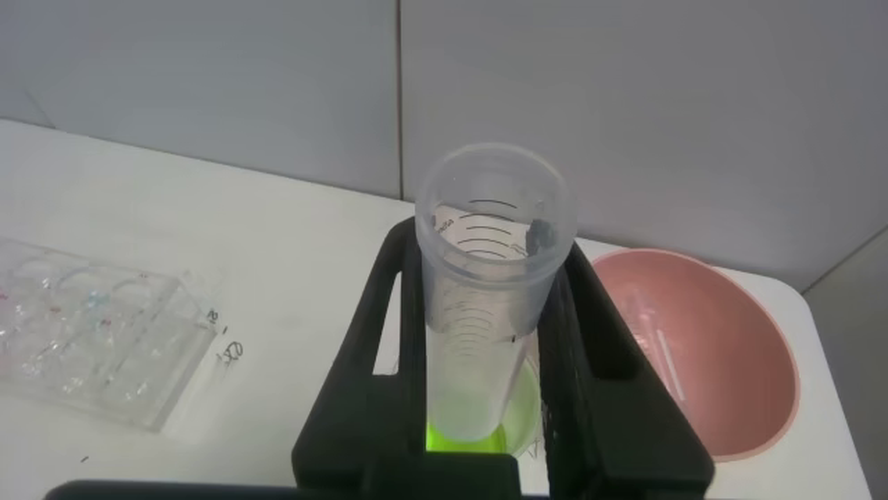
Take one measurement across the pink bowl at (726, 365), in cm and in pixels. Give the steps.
Actual size ≈ 14.0 cm
Edges: (652, 250), (776, 441)
Size in pixels = √((776 - 652)² + (441 - 250)²) = 228 px
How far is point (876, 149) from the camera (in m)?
0.308
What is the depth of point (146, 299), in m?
0.361
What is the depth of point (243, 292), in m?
0.381
